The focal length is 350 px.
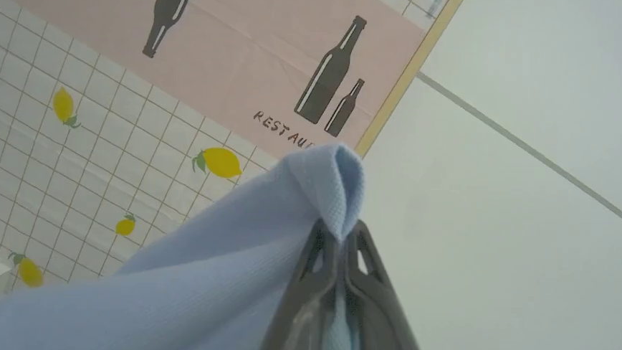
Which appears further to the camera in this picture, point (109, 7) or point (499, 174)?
point (499, 174)

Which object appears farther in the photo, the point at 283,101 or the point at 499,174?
the point at 499,174

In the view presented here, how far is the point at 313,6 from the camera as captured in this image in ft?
1.851

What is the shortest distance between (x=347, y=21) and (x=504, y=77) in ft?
1.270

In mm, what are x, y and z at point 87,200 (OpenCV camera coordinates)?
(-407, 47, 655)

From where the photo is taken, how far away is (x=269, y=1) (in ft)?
1.861

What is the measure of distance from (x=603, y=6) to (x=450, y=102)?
0.358 m

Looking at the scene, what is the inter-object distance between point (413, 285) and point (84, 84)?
787mm

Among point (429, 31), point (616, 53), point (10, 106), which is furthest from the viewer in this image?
point (616, 53)

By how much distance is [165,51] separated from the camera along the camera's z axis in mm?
592

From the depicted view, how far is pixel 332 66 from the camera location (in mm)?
579

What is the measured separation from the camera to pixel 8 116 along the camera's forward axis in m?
0.634

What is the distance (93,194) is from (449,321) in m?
0.831

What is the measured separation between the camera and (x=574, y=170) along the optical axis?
0.758m

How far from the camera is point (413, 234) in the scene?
807 mm

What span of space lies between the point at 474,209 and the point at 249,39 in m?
0.592

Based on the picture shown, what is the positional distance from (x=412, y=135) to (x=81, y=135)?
0.634 m

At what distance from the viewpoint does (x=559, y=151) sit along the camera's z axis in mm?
752

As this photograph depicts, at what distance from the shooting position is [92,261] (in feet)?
2.230

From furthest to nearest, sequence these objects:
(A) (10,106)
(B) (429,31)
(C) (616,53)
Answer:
(C) (616,53), (A) (10,106), (B) (429,31)

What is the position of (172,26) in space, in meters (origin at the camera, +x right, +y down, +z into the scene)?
(-0.220, -0.235, 0.585)

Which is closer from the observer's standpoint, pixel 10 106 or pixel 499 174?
pixel 10 106

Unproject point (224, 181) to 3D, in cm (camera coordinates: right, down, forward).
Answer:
(-15.0, 1.3, 62.7)
